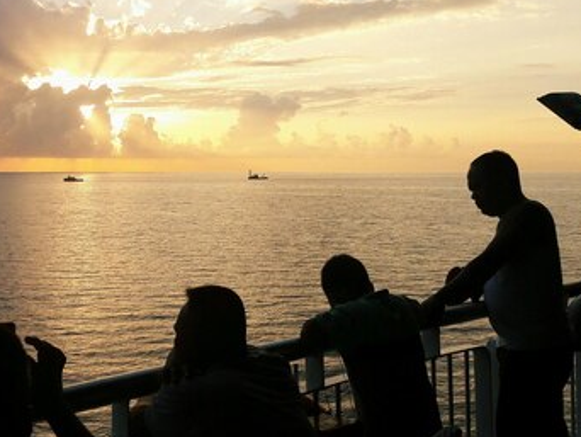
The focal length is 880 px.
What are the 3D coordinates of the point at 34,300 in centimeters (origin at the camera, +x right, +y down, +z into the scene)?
(-1794, 576, 6061)

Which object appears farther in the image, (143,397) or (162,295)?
(162,295)

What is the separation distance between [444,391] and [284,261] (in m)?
51.3

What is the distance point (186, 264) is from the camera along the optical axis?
77.0 m

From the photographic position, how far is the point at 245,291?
5759 cm

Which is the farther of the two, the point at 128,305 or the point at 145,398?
the point at 128,305

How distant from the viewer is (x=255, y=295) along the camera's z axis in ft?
185

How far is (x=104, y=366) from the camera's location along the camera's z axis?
39475 millimetres

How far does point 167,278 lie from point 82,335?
2160 centimetres

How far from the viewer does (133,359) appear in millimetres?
39507

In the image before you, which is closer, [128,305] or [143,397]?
[143,397]

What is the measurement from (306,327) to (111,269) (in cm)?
7597

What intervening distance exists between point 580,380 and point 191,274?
65.3 meters

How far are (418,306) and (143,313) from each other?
51202 mm

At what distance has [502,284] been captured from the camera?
4.12 m

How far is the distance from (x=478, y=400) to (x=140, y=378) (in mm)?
2474

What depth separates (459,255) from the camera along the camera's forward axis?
71967 millimetres

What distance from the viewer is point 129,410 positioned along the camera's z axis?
8.87 feet

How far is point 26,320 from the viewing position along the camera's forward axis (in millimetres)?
52603

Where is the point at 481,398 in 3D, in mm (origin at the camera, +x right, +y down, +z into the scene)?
(976, 924, 4686)

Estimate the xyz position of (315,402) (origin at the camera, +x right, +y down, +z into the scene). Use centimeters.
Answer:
(8, 63, 306)
